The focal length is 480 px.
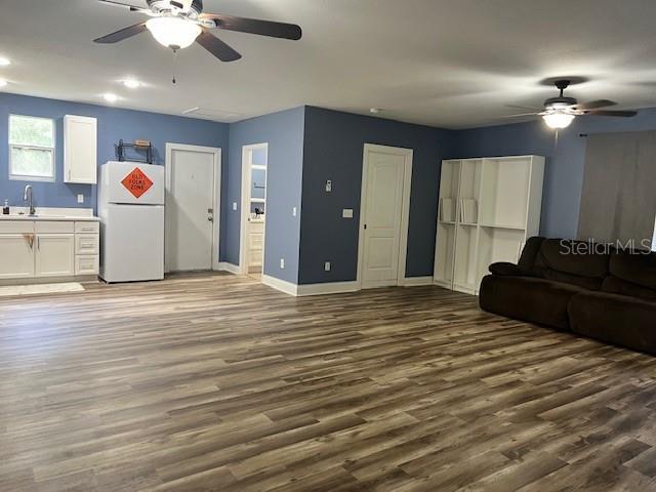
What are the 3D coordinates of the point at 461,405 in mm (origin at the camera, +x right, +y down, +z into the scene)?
(889, 1059, 3197)

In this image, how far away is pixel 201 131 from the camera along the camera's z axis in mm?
7746

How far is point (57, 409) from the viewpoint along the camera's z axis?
2.87 metres

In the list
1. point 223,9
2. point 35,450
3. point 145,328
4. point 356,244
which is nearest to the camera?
point 35,450

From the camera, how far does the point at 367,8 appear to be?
2895 mm

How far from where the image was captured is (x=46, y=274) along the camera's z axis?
20.7ft

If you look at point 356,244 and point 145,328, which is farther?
point 356,244

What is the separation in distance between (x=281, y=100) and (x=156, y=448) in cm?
446

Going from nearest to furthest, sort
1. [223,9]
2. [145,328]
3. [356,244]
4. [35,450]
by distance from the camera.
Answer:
[35,450]
[223,9]
[145,328]
[356,244]

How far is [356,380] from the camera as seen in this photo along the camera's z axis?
3.53 m

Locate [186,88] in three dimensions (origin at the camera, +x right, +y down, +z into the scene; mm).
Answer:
(-1597, -1770, 5414)

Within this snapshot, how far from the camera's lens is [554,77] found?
4.28 metres

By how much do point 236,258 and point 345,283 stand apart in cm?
212

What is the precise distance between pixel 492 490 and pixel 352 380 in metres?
1.41

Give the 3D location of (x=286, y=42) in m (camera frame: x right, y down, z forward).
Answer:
(-0.31, -1.51, 3.58)

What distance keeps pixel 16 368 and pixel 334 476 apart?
8.35 ft

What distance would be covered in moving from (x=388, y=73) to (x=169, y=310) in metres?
3.38

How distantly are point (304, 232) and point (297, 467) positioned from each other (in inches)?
163

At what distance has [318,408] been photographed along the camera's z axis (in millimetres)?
3049

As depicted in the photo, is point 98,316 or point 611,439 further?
point 98,316

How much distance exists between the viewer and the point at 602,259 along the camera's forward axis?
5.49 metres

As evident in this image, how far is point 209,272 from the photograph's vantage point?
26.0 feet

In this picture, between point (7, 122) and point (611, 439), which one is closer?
point (611, 439)
